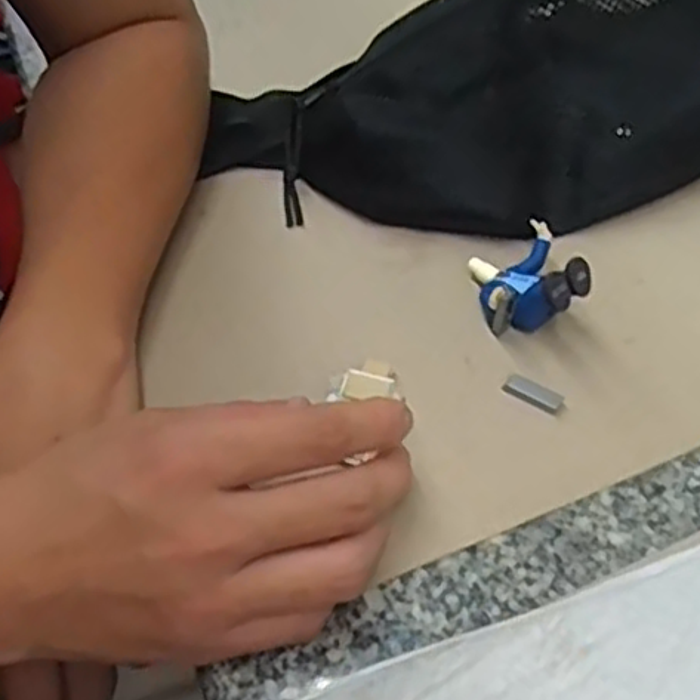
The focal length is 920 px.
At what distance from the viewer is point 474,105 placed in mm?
432

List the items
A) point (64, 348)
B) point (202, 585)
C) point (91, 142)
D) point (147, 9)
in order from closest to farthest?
point (202, 585) → point (64, 348) → point (91, 142) → point (147, 9)

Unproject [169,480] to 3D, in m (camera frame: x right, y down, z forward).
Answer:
(-0.054, 0.039, 0.284)

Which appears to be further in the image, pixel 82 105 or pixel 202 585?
pixel 82 105

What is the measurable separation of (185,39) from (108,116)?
0.247 feet

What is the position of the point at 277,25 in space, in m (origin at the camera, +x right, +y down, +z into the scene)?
(-0.048, -0.215, 0.601)

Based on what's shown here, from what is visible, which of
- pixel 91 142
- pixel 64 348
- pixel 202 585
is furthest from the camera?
pixel 91 142

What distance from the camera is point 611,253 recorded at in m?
0.418

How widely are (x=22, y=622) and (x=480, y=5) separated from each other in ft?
1.081

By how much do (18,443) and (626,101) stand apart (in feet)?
1.025

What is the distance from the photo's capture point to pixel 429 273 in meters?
0.421

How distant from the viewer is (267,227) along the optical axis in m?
0.453

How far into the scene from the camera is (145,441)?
29.1 cm

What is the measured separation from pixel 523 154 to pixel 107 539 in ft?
0.854

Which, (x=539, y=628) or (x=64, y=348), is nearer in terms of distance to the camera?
(x=539, y=628)

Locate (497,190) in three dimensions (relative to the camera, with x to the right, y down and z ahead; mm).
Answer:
(70, -76, 432)

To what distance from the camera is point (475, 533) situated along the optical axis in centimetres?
33.4

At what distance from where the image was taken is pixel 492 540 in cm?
33.2

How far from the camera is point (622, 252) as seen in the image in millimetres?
418

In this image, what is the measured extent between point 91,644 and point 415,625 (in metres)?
0.105

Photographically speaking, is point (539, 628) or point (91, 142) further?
point (91, 142)

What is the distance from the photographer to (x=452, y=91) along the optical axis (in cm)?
43.1

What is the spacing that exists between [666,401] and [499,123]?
157mm
